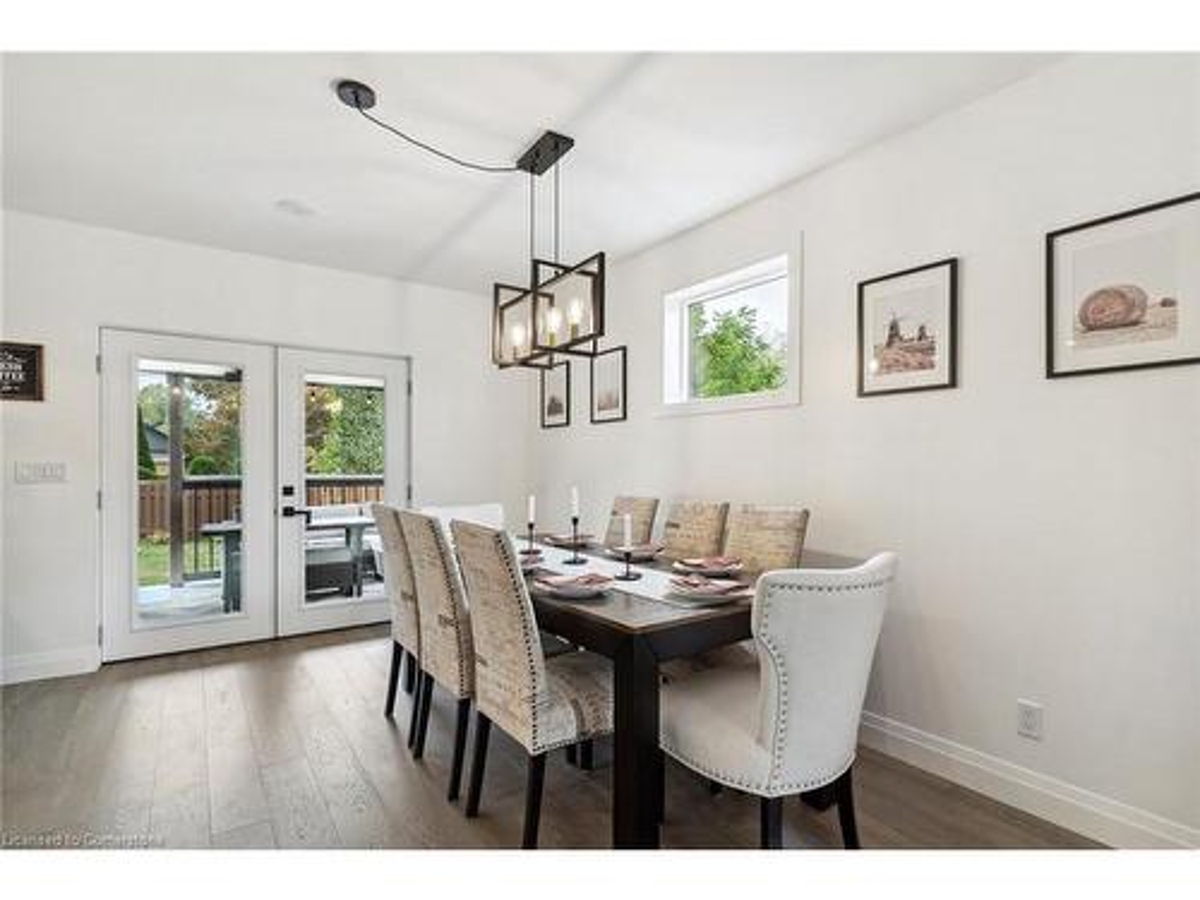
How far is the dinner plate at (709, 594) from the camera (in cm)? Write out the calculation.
Endpoints: (668, 590), (752, 595)
Real size: about 28.0 cm
Apparent size = sqrt((752 - 668)^2 + (595 - 590)^2) = 84 px
Focal length: about 590 px
Depth = focal length * real size / apparent size = 590 * 28.0 / 84 = 196.7 cm
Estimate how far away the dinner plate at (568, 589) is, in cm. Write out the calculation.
Endpoints: (534, 588), (609, 587)
Real size: about 25.8 cm
Apparent size = sqrt((609 - 534)^2 + (588 - 587)^2) = 75 px
Depth = focal length * real size / apparent size = 590 * 25.8 / 75 = 203.0 cm
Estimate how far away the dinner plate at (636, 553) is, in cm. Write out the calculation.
Endpoints: (602, 554), (661, 552)
Real size: about 27.2 cm
Apparent size = sqrt((661 - 602)^2 + (554 - 552)^2) = 59 px
Depth = focal length * real size / apparent size = 590 * 27.2 / 59 = 272.0 cm
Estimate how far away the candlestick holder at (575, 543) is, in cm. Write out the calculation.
Endpoints: (572, 516), (580, 565)
Real size: about 23.2 cm
Apparent size = sqrt((580 - 572)^2 + (565 - 516)^2) = 50 px
Depth = focal length * real size / apparent size = 590 * 23.2 / 50 = 273.8 cm
